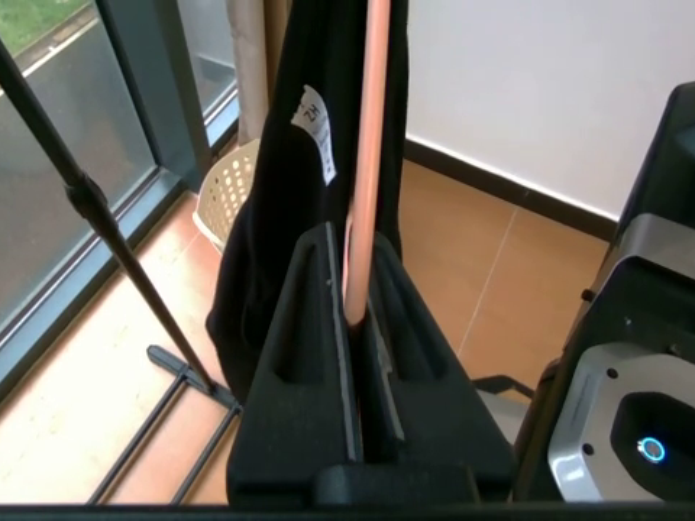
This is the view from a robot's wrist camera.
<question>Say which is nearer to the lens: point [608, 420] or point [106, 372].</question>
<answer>Point [608, 420]</answer>
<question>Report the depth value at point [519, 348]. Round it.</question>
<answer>124 cm</answer>
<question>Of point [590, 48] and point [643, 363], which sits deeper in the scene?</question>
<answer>Point [590, 48]</answer>
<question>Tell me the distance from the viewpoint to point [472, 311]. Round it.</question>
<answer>128 cm</answer>
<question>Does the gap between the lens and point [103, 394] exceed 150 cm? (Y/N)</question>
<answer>N</answer>
